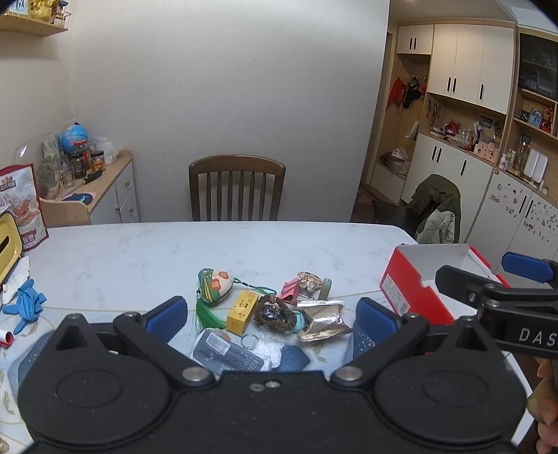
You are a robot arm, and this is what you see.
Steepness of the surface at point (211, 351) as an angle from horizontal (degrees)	54°
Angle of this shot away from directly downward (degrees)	60°
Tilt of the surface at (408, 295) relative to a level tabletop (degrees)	90°
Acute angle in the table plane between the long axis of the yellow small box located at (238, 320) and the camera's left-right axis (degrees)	75°
